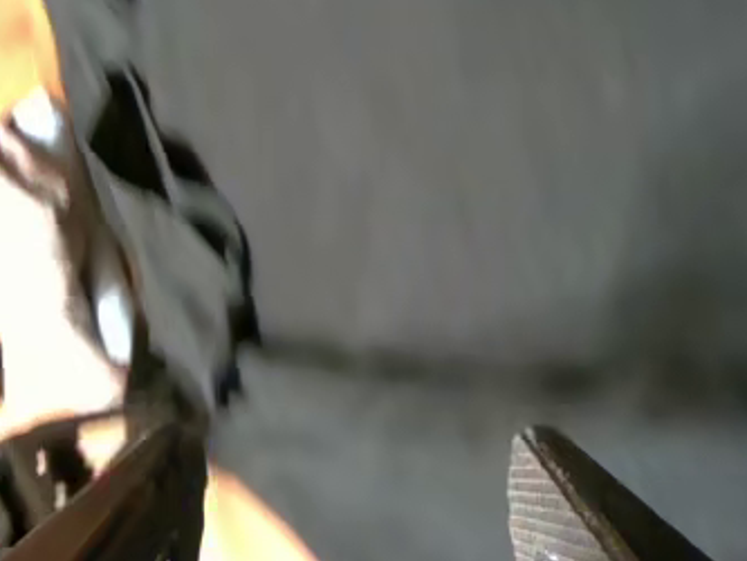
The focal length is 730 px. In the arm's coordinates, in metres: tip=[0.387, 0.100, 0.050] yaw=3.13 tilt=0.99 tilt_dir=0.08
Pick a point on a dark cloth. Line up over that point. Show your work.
Dark cloth: at (609, 63)
Going straight down, the gripper lands at: (662, 302)
Offset right in the image ≈ -0.019 m
Offset up in the image ≈ 0.037 m
Image right, in the arm's axes = (cos(yaw), sin(yaw)) = (cos(3.13), sin(3.13)) = (-1.000, 0.012)
Image up, in the arm's axes = (-sin(yaw), cos(yaw)) = (-0.012, -1.000)
Move = offset right × image right + offset up × image up = -0.019 × (-1.000, 0.012) + 0.037 × (-0.012, -1.000) = (0.019, -0.037) m
Goal = tip + move = (0.387, 0.100) + (0.019, -0.037) = (0.406, 0.063) m
Length of the move = √(0.019² + (-0.037)²) = 0.042 m
Lined up before the move (within 0.02 m)? 0.042 ≥ 0.02, so no
